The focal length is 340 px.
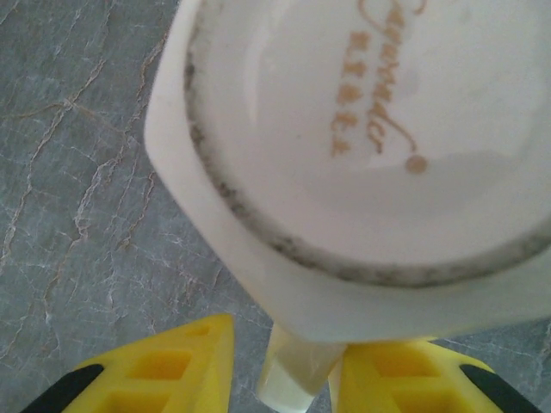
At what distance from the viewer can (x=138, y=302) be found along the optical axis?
6.35 inches

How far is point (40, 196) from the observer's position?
0.582 ft

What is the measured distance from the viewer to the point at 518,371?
127mm

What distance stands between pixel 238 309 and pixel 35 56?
0.580ft

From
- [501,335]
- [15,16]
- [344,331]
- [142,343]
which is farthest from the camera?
[15,16]

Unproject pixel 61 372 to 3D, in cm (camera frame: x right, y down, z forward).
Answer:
(-10.9, 8.5, 16.7)

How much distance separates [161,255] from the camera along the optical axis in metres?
0.160

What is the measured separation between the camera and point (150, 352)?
0.070 m

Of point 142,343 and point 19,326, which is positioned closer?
point 142,343

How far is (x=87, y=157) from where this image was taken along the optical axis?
173 mm

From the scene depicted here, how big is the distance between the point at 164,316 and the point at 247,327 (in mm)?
41

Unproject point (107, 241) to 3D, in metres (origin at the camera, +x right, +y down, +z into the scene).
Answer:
(-0.086, 0.019, 0.167)

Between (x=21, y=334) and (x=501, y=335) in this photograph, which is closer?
(x=501, y=335)

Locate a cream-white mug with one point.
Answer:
(344,129)

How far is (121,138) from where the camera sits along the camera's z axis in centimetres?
16.9

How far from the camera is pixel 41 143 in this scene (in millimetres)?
180

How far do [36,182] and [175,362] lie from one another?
159mm

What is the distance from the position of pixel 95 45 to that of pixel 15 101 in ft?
0.187
